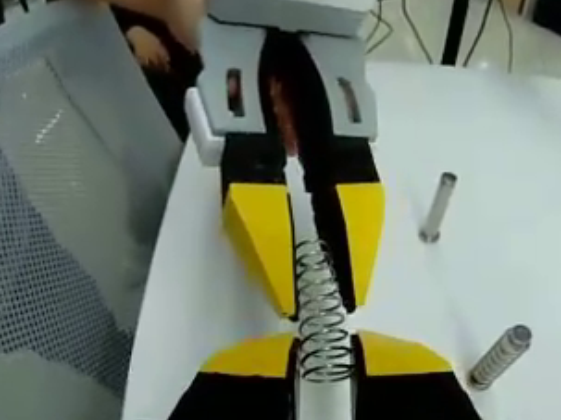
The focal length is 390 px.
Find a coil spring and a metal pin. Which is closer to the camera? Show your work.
Coil spring: at (326, 356), depth ≈ 11.8 cm
Metal pin: at (430, 232), depth ≈ 28.2 cm
Comparison: 11.8 < 28.2
Closer to the camera: coil spring
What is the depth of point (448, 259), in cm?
27.0
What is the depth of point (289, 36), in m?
0.180
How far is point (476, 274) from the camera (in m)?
0.259
